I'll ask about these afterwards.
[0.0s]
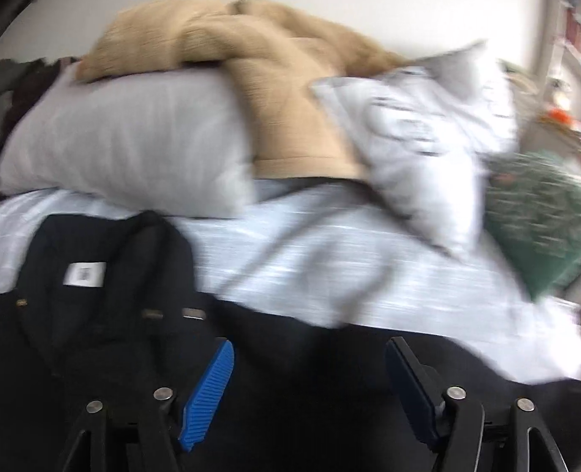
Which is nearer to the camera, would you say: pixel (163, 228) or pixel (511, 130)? pixel (163, 228)
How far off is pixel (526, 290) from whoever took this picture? ~0.329 meters
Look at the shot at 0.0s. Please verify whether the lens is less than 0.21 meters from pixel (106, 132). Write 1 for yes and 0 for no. 0
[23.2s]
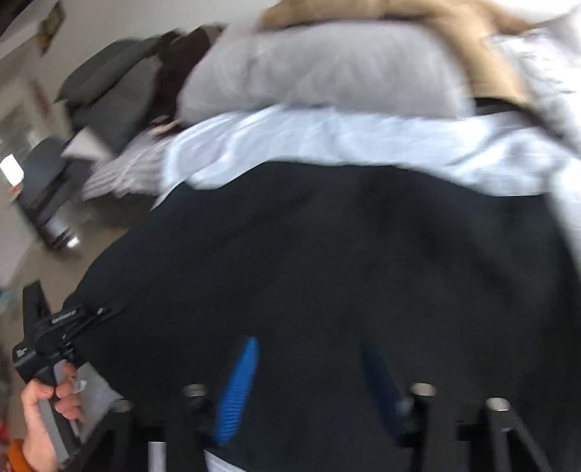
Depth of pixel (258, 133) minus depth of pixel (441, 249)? ~0.263 meters
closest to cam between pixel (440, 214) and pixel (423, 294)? pixel (423, 294)
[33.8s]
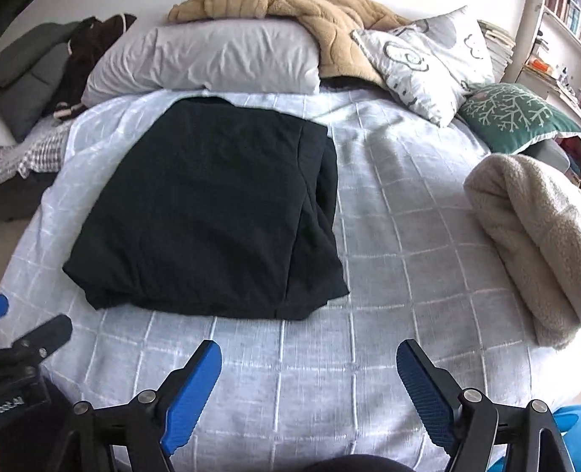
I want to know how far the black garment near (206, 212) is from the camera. ~0.237 meters
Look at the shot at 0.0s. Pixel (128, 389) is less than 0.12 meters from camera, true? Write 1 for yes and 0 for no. 0
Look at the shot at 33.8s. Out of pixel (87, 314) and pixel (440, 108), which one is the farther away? pixel (440, 108)
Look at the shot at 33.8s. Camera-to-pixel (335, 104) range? ~0.585 meters
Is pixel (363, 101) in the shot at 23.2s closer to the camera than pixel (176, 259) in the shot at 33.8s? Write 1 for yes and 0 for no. 0
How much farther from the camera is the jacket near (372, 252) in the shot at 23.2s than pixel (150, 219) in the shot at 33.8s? 0.047 meters
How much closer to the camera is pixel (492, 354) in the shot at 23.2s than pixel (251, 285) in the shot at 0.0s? 0.152 meters
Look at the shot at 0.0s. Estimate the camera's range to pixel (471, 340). ~0.264 meters
